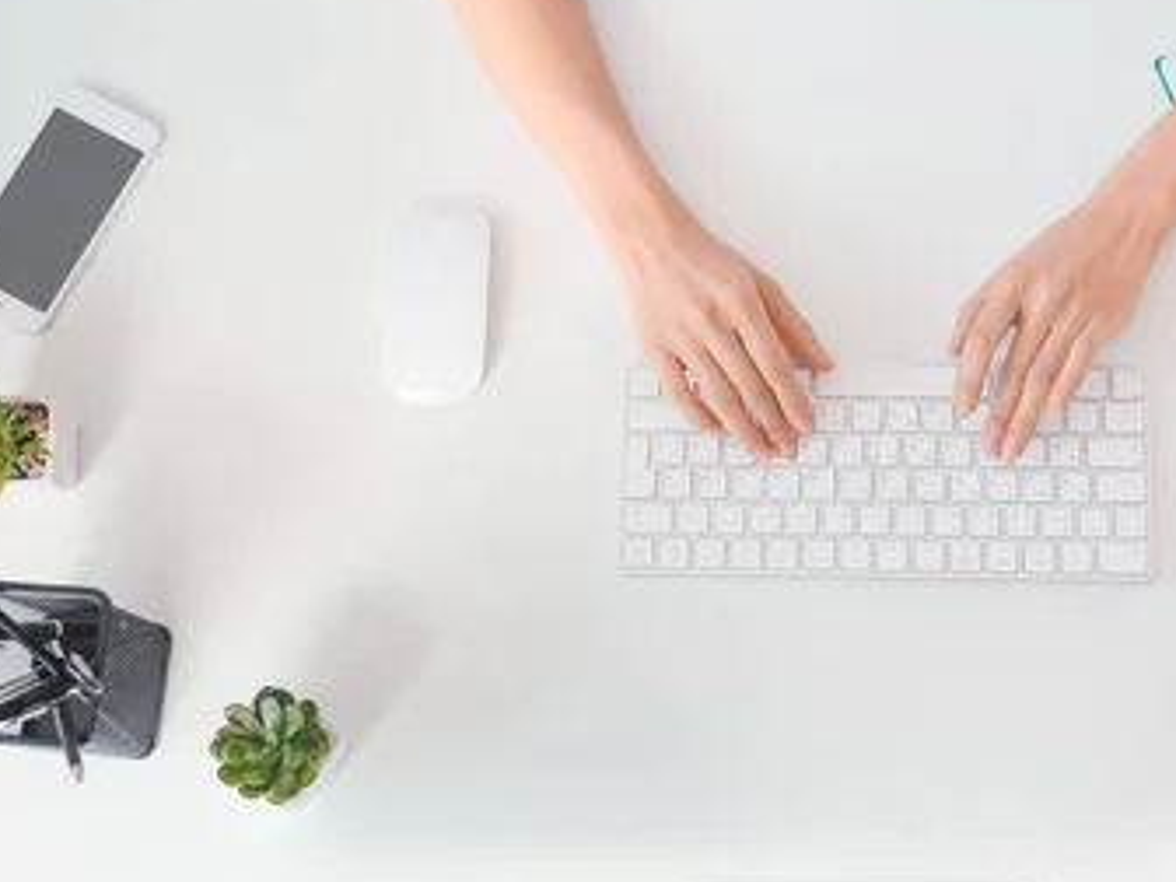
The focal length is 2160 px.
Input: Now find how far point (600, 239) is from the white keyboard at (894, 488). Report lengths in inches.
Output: 8.3
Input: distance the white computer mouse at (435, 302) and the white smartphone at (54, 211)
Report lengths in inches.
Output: 8.7
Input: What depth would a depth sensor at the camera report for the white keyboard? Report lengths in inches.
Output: 45.1
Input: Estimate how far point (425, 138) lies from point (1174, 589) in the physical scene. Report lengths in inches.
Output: 18.8
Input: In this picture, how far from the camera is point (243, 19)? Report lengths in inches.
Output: 47.6
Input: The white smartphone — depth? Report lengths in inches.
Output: 46.6
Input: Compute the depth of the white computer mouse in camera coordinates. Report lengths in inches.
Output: 45.6
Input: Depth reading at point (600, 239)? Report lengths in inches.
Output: 46.3
